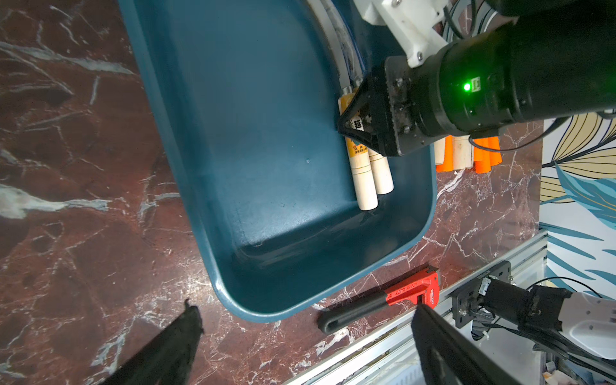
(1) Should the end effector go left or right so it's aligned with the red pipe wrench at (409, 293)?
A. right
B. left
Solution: A.
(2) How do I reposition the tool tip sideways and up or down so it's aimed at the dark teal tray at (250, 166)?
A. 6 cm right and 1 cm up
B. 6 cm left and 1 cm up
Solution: B.
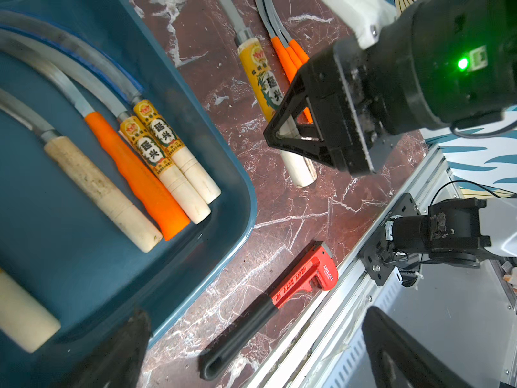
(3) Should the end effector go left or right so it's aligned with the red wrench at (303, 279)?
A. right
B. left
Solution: A.
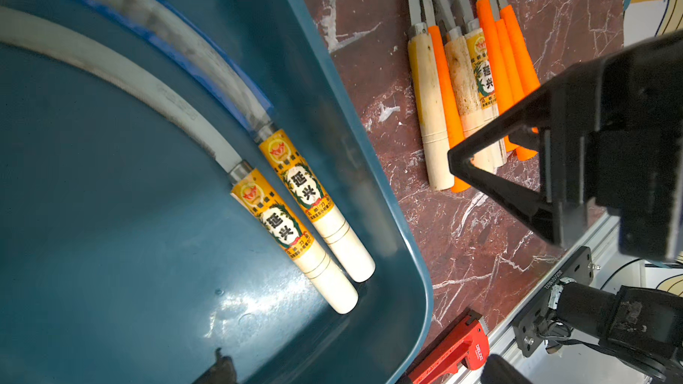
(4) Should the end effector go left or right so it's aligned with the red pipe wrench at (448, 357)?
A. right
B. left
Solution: A.
